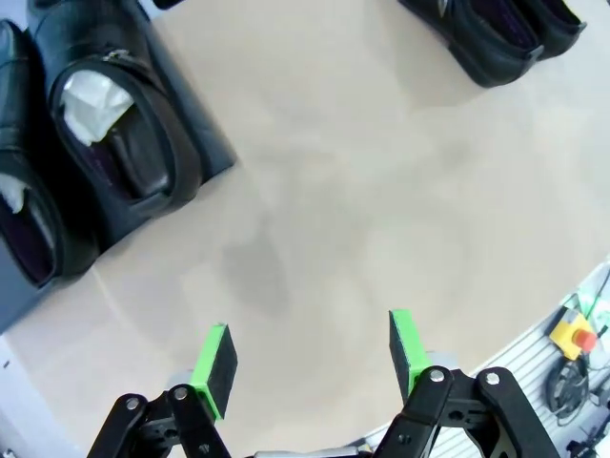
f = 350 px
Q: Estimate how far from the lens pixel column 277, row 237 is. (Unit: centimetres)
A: 37.5 cm
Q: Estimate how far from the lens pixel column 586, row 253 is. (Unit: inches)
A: 15.8 in
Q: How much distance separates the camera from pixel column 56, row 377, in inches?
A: 14.9 in
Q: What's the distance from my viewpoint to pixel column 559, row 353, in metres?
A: 0.565 m
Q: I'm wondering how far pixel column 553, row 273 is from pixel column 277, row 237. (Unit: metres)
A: 0.384 m
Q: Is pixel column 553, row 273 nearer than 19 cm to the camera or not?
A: no
